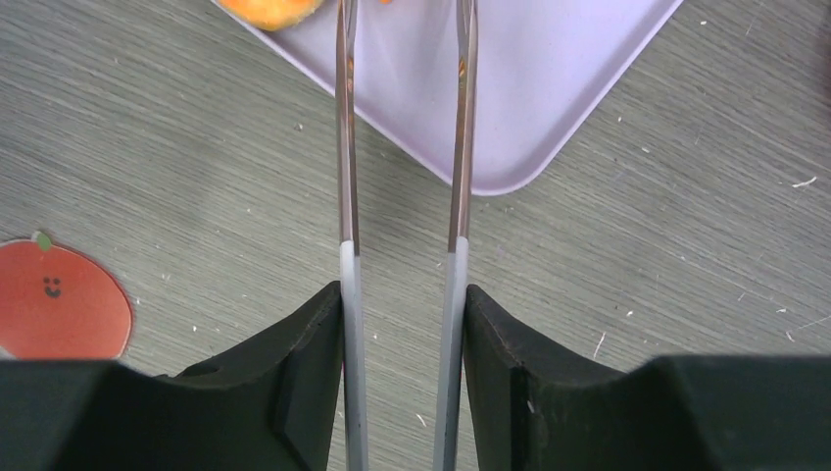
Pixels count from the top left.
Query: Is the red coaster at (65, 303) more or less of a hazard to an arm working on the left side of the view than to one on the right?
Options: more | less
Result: more
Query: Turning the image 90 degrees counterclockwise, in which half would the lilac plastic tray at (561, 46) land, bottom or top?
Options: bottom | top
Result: top
